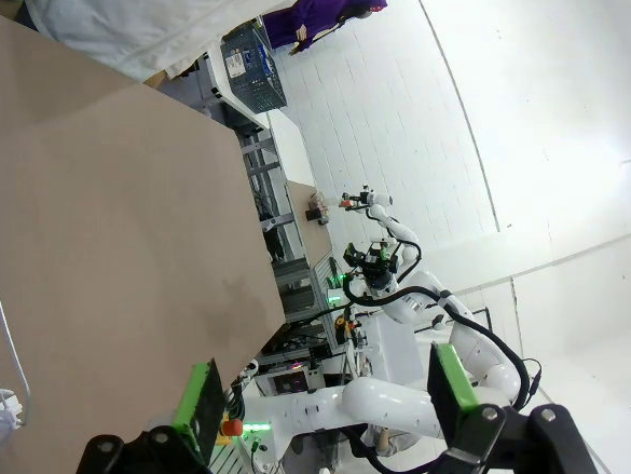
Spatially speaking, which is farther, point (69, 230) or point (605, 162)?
point (605, 162)

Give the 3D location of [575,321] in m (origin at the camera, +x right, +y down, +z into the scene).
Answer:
(2.853, 0.895, 3.552)

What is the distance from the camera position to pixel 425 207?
3.977 metres

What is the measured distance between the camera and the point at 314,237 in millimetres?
3112

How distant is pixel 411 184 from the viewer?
3996mm

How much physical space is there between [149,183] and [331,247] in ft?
10.603

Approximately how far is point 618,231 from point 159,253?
445.9cm

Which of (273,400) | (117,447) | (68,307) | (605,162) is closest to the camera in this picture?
(117,447)

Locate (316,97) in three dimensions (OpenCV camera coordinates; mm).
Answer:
(12, -1566, 4201)

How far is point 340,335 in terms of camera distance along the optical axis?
299.2cm

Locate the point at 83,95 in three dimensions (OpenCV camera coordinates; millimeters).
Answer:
(-336, -209, 474)

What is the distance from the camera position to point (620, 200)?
3291 millimetres

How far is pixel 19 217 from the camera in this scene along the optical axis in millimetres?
328

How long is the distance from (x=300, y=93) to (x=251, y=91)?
115.77 inches

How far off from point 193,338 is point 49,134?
398 mm

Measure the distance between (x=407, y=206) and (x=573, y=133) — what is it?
2.034 m

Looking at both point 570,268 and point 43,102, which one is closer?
point 43,102

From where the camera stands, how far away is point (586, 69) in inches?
129.92

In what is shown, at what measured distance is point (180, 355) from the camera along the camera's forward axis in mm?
568

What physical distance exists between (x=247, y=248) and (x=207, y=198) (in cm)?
21.9

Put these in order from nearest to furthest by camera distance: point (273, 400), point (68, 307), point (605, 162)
point (68, 307)
point (273, 400)
point (605, 162)

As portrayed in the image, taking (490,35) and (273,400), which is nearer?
(273,400)

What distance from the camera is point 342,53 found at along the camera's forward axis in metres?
4.086
